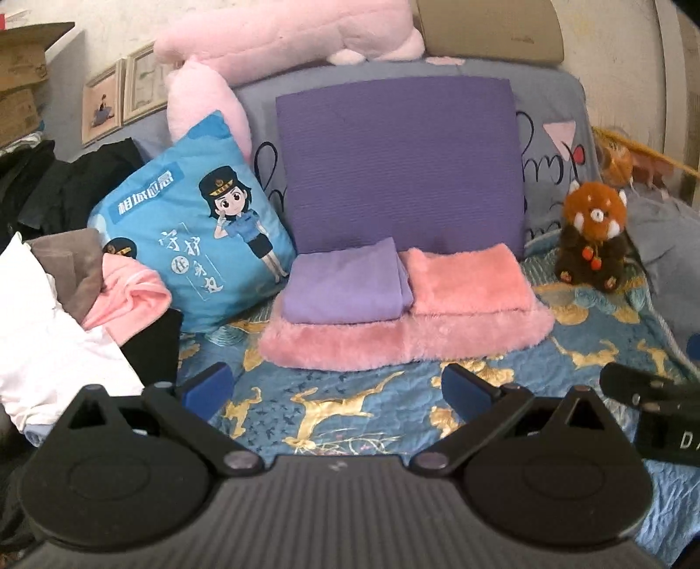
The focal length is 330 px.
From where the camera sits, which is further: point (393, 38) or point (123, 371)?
point (393, 38)

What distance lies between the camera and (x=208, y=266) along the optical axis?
1.811 ft

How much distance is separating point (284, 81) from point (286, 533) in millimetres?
727

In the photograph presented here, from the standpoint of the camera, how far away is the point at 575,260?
49.4 cm

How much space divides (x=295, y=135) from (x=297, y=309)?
0.356 m

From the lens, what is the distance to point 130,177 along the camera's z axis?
1.696ft

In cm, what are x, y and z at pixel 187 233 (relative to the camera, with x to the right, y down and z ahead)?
(-27.0, -8.9, 53.5)

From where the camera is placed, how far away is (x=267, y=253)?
0.614m

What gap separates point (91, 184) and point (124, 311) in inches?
11.48

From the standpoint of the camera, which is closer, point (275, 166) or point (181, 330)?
point (181, 330)

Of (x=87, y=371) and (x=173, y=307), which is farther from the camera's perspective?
(x=173, y=307)

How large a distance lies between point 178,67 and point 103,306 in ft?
1.768

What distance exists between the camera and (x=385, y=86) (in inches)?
20.87

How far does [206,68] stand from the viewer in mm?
521

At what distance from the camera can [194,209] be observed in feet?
1.761

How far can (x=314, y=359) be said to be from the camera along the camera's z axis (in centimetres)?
42.2

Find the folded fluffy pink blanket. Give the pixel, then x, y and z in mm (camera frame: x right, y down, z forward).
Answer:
(406, 337), at (94, 72, 420)

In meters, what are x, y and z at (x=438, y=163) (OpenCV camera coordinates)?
(0.196, -0.230, 0.569)
